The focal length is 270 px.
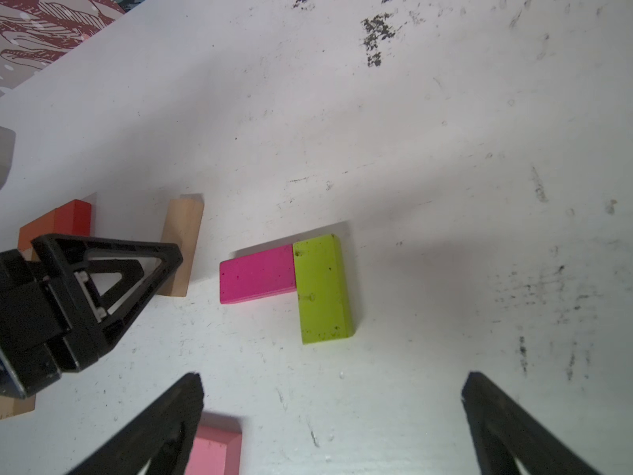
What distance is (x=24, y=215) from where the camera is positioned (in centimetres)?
35.2

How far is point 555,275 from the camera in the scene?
5.28 inches

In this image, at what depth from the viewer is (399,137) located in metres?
0.18

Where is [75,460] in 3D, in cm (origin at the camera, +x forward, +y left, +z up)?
(23.3, 19.6, -17.0)

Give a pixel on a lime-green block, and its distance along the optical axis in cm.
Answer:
(324,287), 16.6 cm

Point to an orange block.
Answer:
(37, 232)

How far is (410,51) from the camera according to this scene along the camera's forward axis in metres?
0.20

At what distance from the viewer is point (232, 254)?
217 mm

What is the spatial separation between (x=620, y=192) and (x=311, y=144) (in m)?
0.19

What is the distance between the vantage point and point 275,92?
23.9 centimetres

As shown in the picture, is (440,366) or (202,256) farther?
(202,256)

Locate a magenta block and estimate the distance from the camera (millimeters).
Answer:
(256,276), 186 millimeters

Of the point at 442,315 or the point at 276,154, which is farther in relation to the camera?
the point at 276,154

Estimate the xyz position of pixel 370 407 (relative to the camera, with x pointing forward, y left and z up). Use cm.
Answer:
(15.6, -3.2, -9.3)

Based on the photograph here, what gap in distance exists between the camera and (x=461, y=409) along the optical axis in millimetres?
138

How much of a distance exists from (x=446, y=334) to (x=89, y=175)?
39.1cm

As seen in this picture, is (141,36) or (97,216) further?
(141,36)

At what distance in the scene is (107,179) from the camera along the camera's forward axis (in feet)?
0.99

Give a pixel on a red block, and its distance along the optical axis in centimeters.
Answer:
[74, 218], 28.5 centimeters

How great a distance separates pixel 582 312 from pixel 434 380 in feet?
0.27

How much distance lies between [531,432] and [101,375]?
1.000ft
